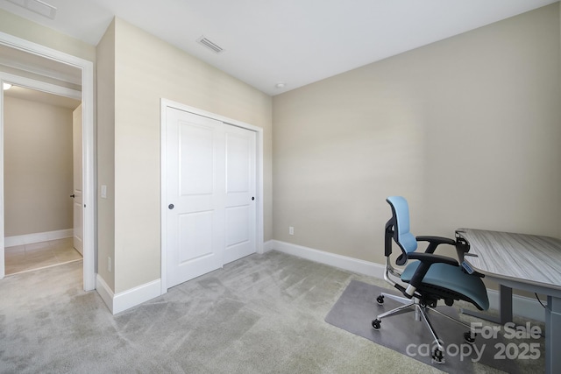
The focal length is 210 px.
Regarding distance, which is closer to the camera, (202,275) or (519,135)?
(519,135)

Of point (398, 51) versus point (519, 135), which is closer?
point (519, 135)

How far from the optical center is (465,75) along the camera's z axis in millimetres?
2184

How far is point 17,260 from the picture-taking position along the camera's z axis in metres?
3.14

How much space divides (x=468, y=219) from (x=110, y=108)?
3.79 metres

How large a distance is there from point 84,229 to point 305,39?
10.6ft

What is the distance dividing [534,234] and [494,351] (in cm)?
114

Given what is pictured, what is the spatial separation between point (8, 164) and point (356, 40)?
627 centimetres

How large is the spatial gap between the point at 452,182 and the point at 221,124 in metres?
2.92

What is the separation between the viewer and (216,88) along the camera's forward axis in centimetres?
288

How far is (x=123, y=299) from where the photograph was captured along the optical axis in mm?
2002

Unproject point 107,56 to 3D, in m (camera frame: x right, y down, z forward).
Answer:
(-1.74, -1.32, 2.11)

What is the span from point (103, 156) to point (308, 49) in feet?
8.38

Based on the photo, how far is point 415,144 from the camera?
245 cm

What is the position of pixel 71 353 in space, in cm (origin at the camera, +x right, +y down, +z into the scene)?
(-150, 120, 150)

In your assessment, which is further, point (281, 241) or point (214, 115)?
point (281, 241)

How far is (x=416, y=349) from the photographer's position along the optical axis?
1550 millimetres

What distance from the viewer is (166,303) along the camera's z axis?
2135 mm

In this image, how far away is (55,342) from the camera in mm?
1594

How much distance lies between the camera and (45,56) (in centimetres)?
206

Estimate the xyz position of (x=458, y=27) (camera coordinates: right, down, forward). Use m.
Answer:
(1.80, -1.61, 2.12)
